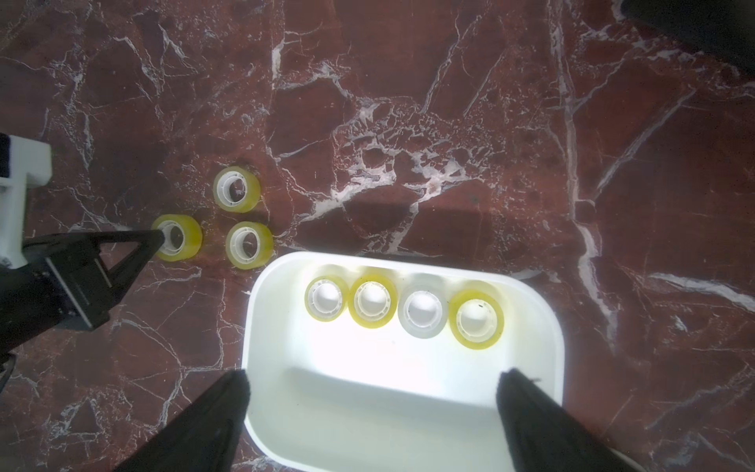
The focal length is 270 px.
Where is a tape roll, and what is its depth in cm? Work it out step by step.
Location: (174, 251)
Endpoints: (173, 214), (182, 259)
Span in pixels = √((182 - 173)² + (259 - 214)²) = 46 px
Physical span ≈ 4.7 cm
Distance from the camera = focal length × physical span / span in pixels = 270 × 4.7 / 46 = 27.6 cm
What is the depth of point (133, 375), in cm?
31.7
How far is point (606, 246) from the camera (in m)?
0.24
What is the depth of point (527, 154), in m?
0.26
